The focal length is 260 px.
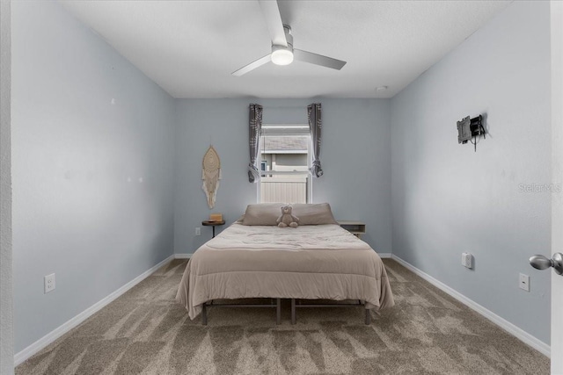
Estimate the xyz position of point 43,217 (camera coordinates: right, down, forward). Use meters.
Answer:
(-1.65, 0.21, 1.83)

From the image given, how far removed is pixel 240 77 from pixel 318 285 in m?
2.64

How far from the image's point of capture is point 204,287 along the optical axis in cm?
200

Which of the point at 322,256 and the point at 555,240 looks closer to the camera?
the point at 555,240

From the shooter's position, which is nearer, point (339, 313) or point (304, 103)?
point (339, 313)

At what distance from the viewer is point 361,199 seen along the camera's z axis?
4137 millimetres

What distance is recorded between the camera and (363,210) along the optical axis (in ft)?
13.5

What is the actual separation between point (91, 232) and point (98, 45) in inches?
66.3

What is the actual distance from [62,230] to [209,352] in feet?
4.66

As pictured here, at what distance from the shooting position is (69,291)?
2055mm

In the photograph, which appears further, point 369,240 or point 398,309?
point 369,240

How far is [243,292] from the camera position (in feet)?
6.58

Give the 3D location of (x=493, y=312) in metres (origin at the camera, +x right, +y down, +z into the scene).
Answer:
(1.70, 1.01, 2.13)

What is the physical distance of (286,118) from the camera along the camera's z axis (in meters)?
4.19

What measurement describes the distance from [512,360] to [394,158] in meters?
2.83

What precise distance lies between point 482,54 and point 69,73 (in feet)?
11.1

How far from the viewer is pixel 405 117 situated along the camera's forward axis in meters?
3.66

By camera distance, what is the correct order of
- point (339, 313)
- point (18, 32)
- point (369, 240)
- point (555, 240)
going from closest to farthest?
point (555, 240), point (18, 32), point (339, 313), point (369, 240)

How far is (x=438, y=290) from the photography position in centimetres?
277

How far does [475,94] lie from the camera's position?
2.34 meters

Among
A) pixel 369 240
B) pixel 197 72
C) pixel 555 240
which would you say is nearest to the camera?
pixel 555 240

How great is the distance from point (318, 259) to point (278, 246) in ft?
1.22

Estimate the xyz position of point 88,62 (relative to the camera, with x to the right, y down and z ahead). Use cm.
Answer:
(-166, -108, 228)
